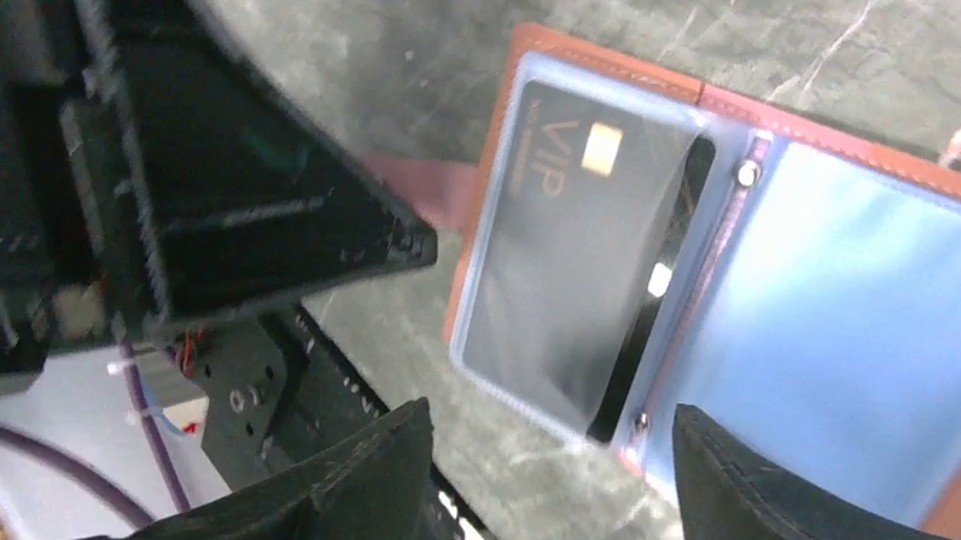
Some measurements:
**Question:** Left or right: where is the black credit card at (x=604, y=171) relative to the jaws?
**Answer:** right

**Question:** In gripper-forward terms, how far away is the black credit card at (x=604, y=171) from the tips in mm? Digits only.
**Answer:** 47

